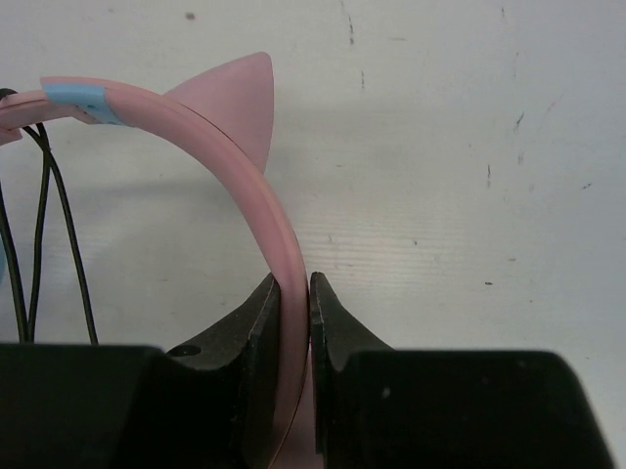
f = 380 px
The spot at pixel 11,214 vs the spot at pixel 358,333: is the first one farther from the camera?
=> yes
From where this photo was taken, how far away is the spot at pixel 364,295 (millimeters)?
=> 236mm
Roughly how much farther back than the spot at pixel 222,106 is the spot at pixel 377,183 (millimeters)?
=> 109mm
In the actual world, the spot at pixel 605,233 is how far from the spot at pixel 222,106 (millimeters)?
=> 245mm
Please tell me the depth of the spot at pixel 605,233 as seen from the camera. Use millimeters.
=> 240mm
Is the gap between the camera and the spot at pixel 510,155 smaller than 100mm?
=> no
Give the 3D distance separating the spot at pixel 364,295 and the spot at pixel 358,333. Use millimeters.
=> 148mm
